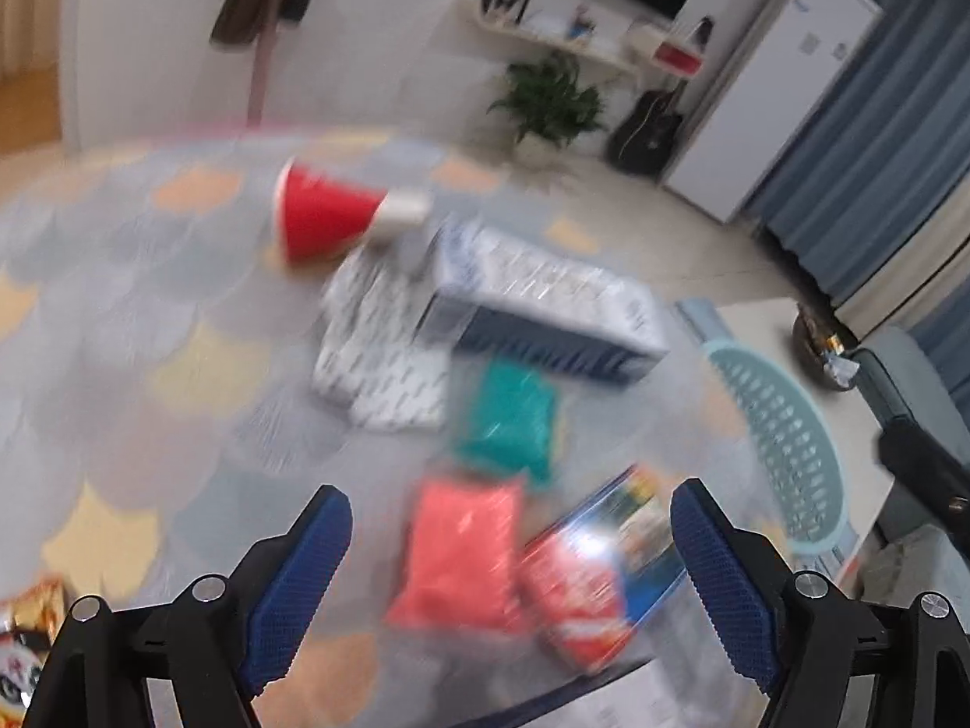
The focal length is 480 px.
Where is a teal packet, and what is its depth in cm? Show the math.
Pixel: (513, 422)
Opposite edges: (466, 407), (554, 436)
Size in pixels = √((554 − 466)² + (436 − 407)²) = 93 px
True size ≈ 4.0 cm
Depth = focal length × true size ÷ size in pixels = 480 × 4.0 ÷ 93 = 20.6 cm
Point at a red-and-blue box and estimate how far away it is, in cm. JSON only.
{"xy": [603, 589], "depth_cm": 17.9}
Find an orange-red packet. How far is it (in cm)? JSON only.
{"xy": [463, 566], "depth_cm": 15.4}
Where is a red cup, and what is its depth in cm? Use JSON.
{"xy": [322, 219], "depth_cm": 19.8}
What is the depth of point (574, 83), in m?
1.79
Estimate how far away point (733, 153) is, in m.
2.21
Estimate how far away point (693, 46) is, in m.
1.94
